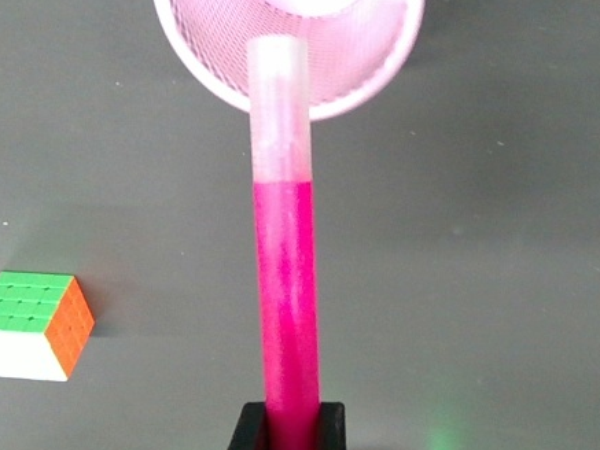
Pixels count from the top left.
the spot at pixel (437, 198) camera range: 34.7 cm
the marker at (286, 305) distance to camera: 13.6 cm
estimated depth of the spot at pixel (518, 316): 41.3 cm
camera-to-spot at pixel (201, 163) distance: 34.8 cm
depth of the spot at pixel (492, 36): 27.7 cm
